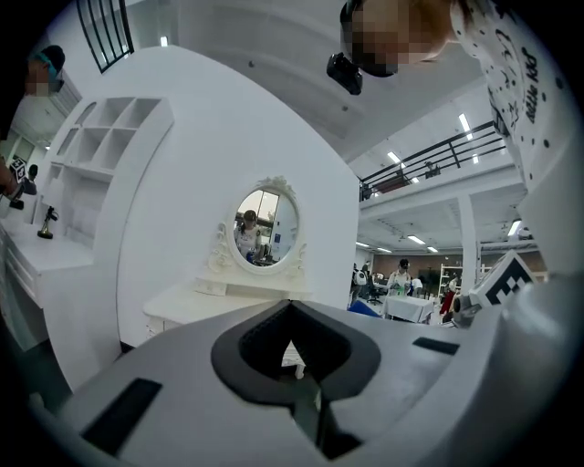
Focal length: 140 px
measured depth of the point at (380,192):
3.44 m.
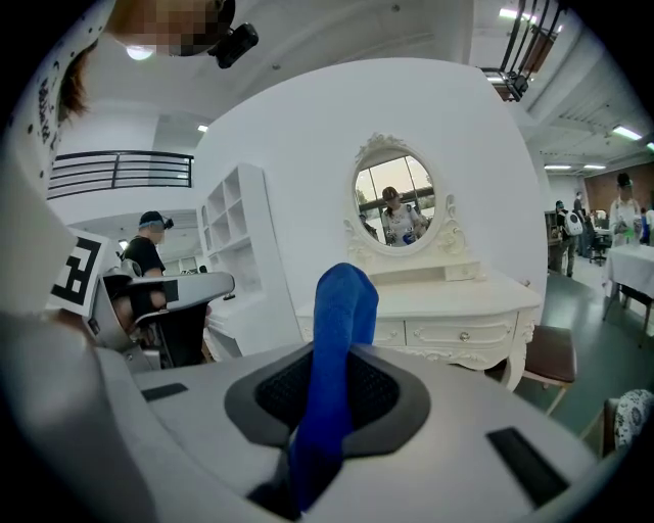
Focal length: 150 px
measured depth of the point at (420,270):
0.67 m.
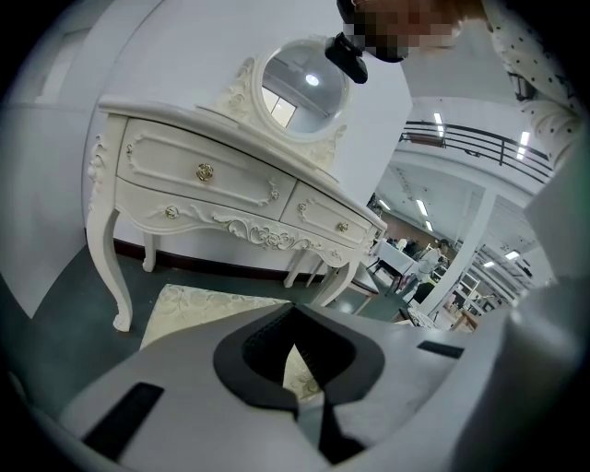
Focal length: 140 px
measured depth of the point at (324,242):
0.45 m.
